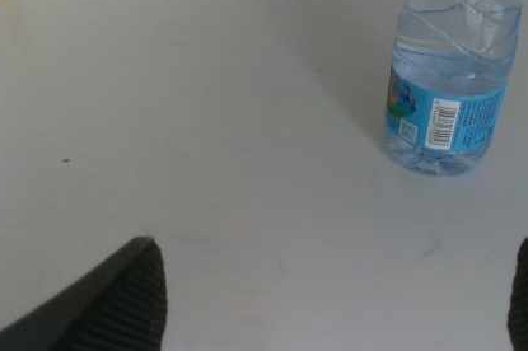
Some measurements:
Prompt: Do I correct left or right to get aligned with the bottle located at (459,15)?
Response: Right.

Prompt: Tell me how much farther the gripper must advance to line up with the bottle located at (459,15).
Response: 7.1 inches.

